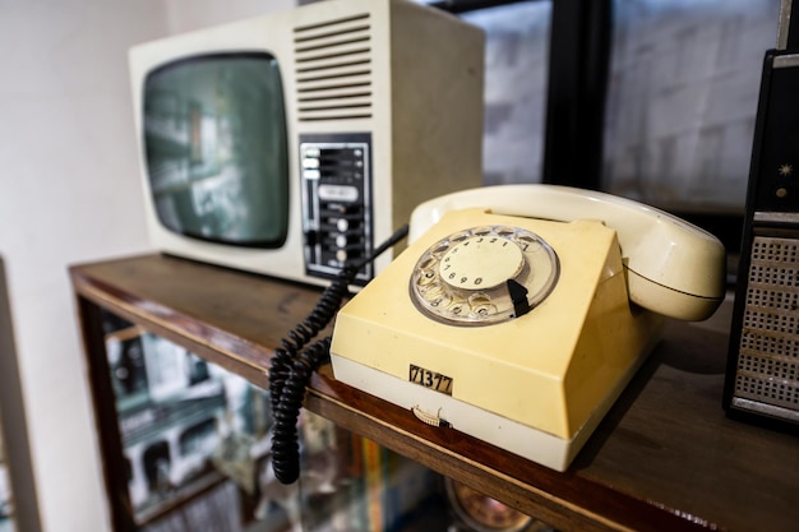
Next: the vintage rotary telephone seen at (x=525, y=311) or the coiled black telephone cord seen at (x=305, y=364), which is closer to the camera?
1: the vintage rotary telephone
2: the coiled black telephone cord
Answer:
1
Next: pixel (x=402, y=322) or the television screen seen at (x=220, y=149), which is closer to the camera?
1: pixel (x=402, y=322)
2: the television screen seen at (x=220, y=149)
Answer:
1
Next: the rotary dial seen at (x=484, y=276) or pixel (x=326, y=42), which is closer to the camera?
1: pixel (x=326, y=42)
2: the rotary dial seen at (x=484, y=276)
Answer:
2
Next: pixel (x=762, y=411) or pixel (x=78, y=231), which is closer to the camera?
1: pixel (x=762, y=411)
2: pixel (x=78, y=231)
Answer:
1
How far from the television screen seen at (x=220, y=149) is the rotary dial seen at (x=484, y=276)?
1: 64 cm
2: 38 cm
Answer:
2
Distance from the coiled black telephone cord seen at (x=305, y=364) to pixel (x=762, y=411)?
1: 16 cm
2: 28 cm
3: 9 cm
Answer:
2
